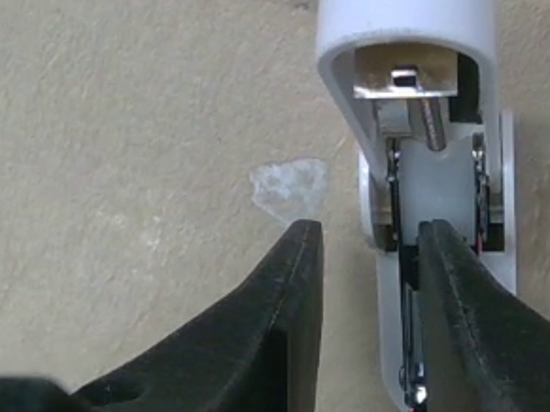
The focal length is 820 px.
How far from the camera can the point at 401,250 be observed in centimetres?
14.6

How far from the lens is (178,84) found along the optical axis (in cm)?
17.5

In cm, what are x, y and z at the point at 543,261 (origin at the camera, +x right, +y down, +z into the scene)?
(5.4, 1.1, 16.2)

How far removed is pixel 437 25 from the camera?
0.09 m

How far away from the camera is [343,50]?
0.09 m

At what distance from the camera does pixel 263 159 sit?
0.568 ft

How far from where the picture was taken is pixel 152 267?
0.18 m

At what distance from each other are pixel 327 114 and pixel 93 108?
0.05m

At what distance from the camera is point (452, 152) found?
0.14 meters

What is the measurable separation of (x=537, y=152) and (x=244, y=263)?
0.07 meters

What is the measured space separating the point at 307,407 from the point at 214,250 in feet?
0.20

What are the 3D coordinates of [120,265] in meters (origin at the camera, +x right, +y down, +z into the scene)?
(-0.033, 0.013, 0.187)

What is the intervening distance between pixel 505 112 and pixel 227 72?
0.06 metres

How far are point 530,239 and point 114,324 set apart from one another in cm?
9.3

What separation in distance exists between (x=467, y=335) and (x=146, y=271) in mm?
107

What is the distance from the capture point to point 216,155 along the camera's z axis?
176 mm

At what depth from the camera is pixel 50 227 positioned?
19.0 cm

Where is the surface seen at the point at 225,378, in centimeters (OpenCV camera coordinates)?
(-0.4, 1.6, 8.0)
